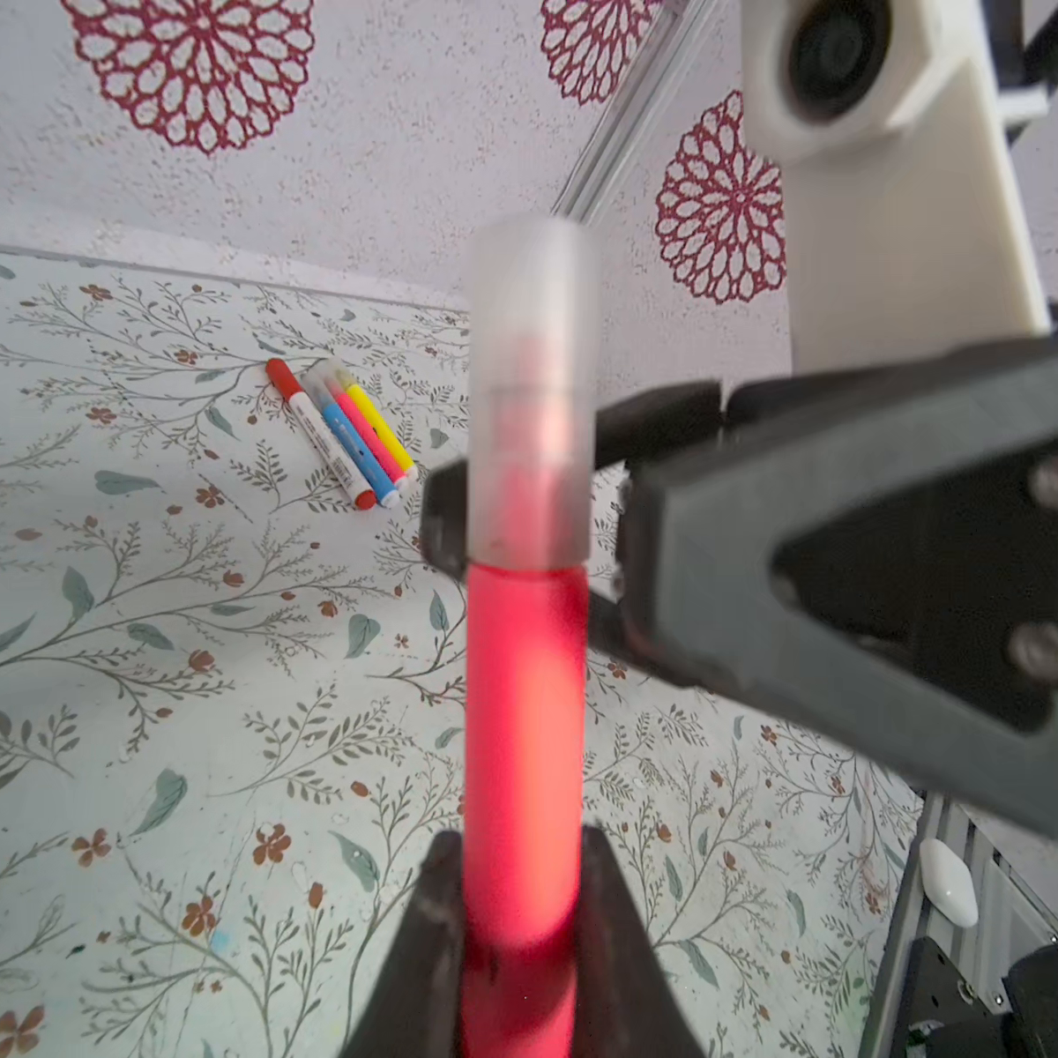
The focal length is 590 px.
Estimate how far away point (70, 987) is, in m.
0.210
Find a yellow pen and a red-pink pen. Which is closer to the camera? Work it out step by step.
Yellow pen: pixel (347, 380), depth ≈ 50.7 cm
Red-pink pen: pixel (530, 699), depth ≈ 7.0 cm
Comparison: 7.0 < 50.7
Closer: red-pink pen
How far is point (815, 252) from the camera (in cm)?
12.8
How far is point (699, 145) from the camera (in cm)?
68.9
